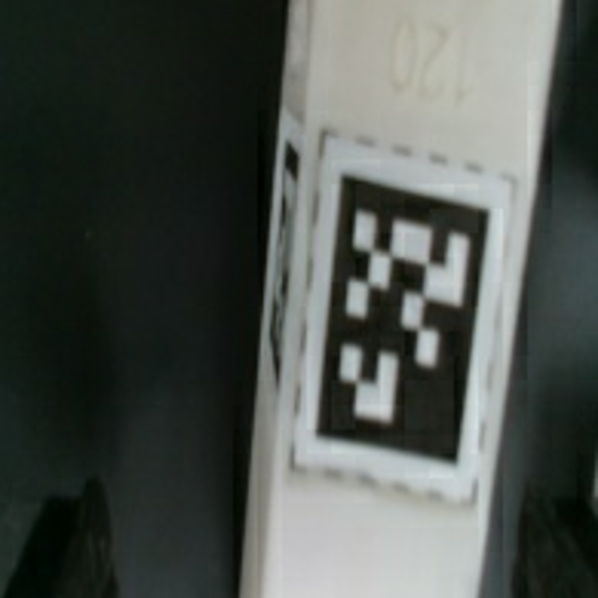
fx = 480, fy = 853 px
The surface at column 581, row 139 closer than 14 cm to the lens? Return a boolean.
true
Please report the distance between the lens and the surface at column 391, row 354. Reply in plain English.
The estimated depth of the surface at column 391, row 354 from the camera is 6.3 cm.
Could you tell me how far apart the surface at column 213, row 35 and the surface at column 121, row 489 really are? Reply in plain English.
The Euclidean distance from the surface at column 213, row 35 to the surface at column 121, row 489 measures 5.0 cm.
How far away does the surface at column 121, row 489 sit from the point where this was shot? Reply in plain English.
Relative to the camera, the surface at column 121, row 489 sits at a depth of 9.2 cm.
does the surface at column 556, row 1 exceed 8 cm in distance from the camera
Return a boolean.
false
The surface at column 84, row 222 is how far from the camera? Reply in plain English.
The surface at column 84, row 222 has a depth from the camera of 8.4 cm.
